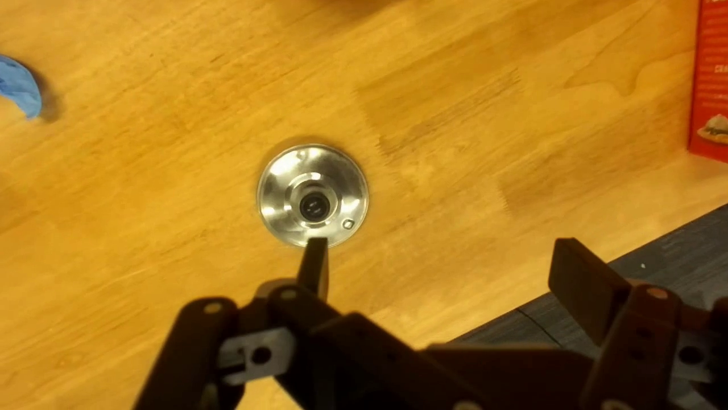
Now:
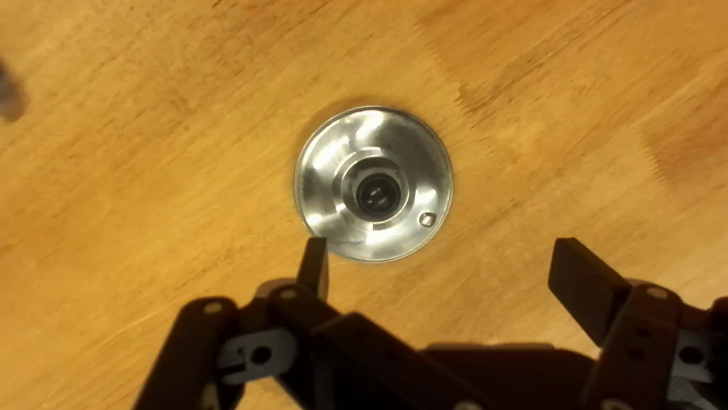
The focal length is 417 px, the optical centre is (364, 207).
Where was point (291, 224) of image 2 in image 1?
[252, 217]
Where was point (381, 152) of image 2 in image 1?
[320, 177]
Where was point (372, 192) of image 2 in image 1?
[310, 204]
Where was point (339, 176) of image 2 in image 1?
[289, 189]
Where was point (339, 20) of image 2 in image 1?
[300, 82]
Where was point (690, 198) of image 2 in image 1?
[525, 227]
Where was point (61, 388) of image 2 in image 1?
[65, 318]
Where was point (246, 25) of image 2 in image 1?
[234, 77]
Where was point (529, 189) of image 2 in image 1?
[421, 210]
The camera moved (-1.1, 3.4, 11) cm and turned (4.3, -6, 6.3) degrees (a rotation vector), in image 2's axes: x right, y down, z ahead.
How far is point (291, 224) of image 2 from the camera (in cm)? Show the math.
Match in image 1: (252, 217)
Lens distortion: small
With the camera's turn undone = (252, 217) rotated by (-4.3, 6, -6.3) degrees = (301, 258)
Disparity in y = 258 - 224 = 34 px
Pixels from centre = 258 - 207 = 51 px
Depth = (focal length * move down - pixels from centre * move ahead) / disparity = (417 * 3.4 - 51 * 11) / 34 = (1417.8 - 561) / 34 = 856.8 / 34 = 25.2 cm
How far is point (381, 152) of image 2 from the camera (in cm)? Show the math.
Match in image 1: (320, 177)
Lens distortion: small
With the camera's turn undone = (320, 177) rotated by (-4.3, 6, -6.3) degrees = (363, 211)
Disparity in y = 211 - 152 = 59 px
Pixels from centre = 211 - 207 = 4 px
Depth = (focal length * move down - pixels from centre * move ahead) / disparity = (417 * 3.4 - 4 * 11) / 59 = (1417.8 - 44) / 59 = 1373.8 / 59 = 23.3 cm
